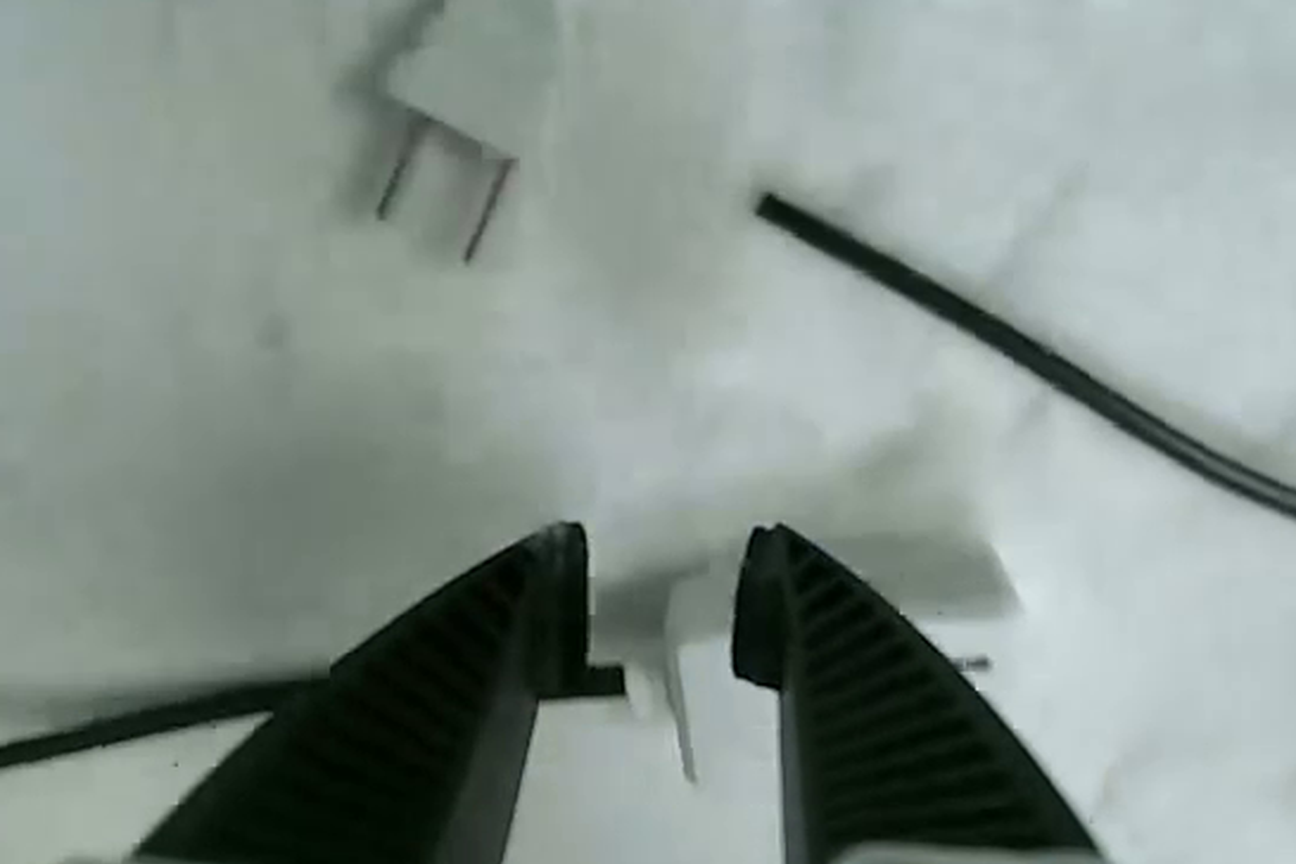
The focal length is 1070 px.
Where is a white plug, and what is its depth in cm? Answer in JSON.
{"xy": [478, 74], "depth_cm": 14.1}
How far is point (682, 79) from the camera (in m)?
0.141
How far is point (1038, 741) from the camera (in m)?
0.170
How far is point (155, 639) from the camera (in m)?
0.171
